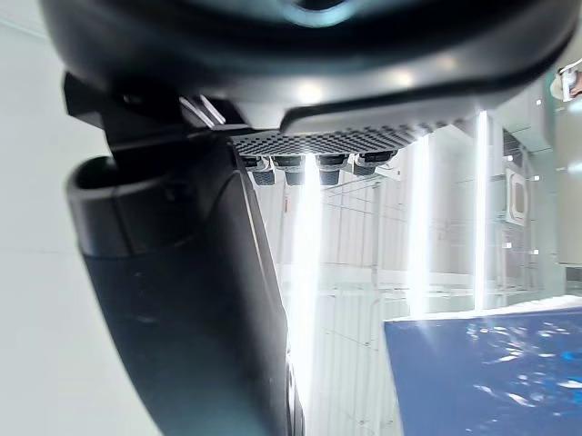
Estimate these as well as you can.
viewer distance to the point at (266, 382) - 0.063 metres.
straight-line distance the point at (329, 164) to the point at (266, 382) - 0.096 metres.
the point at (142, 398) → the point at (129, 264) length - 0.035 metres.
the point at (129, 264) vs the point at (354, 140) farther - The point at (354, 140).
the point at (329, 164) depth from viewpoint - 0.131 metres.
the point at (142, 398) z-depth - 0.062 metres.
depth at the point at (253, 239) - 0.064 metres.
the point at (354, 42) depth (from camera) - 0.044 metres.
